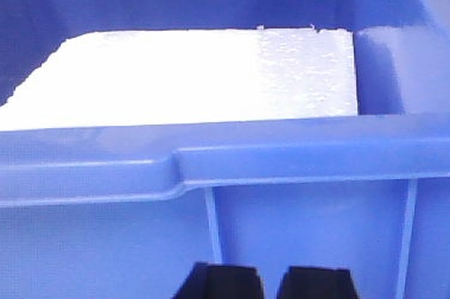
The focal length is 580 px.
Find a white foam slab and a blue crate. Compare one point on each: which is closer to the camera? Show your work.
White foam slab: at (185, 75), depth ≈ 44.1 cm
Blue crate: at (245, 157), depth ≈ 17.1 cm
Compare the depths: 17.1 < 44.1
Answer: blue crate
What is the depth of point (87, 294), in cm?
23.0
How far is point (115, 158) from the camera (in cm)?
16.7
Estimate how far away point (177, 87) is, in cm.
42.7
